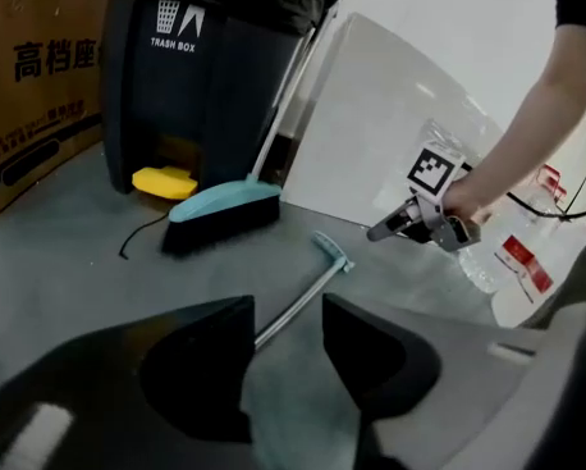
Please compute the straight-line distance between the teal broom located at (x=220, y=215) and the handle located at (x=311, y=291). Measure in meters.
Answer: 0.209 meters.
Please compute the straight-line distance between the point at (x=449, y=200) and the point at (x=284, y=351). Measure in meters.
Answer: 0.312 meters.
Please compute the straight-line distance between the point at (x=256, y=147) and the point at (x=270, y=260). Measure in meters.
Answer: 0.212 meters.
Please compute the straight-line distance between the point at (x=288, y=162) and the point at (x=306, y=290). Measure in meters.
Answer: 0.369 meters.
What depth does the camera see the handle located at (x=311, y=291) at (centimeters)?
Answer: 35.0 centimeters.
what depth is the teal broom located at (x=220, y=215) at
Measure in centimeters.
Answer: 31.4 centimeters.
